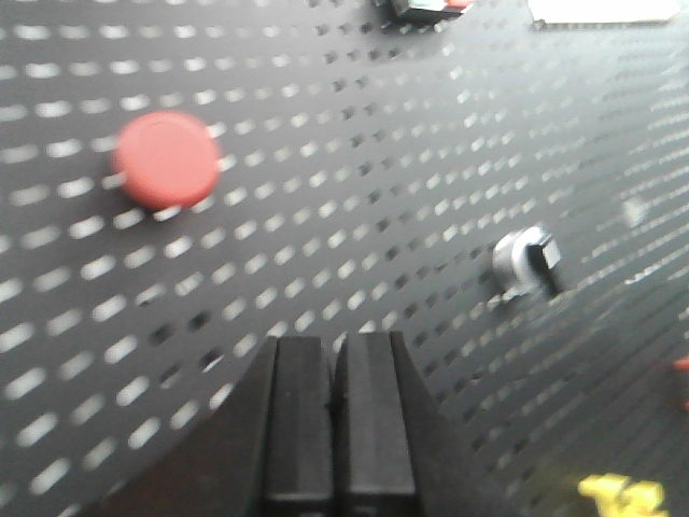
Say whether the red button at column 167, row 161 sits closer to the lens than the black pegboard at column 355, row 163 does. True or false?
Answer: True
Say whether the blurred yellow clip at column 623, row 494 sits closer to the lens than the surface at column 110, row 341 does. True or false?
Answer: False
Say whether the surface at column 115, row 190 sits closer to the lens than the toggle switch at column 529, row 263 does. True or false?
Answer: True
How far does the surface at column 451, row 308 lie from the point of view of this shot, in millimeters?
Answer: 297 mm
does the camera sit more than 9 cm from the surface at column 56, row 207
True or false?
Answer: True
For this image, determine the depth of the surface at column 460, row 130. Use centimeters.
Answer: 33.1 cm
